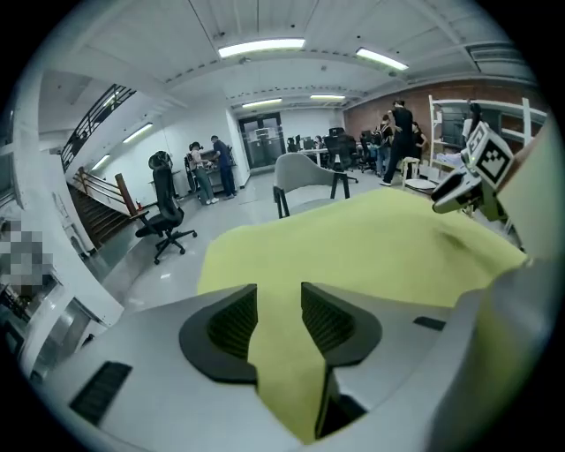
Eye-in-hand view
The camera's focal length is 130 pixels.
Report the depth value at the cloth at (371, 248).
The cloth at (371, 248) is at a depth of 0.20m.

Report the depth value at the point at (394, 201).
The point at (394, 201) is at a depth of 0.32m.

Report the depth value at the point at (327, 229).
The point at (327, 229) is at a depth of 0.27m.

